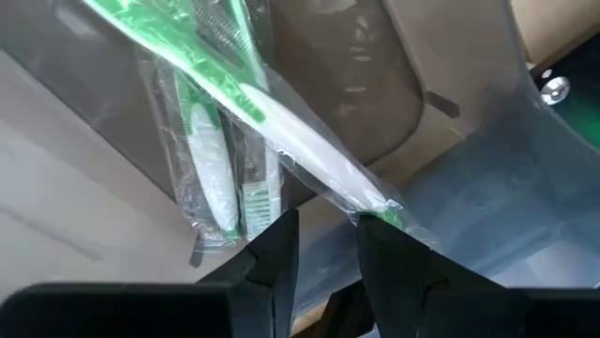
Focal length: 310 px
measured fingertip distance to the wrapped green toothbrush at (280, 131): 3.6 cm.
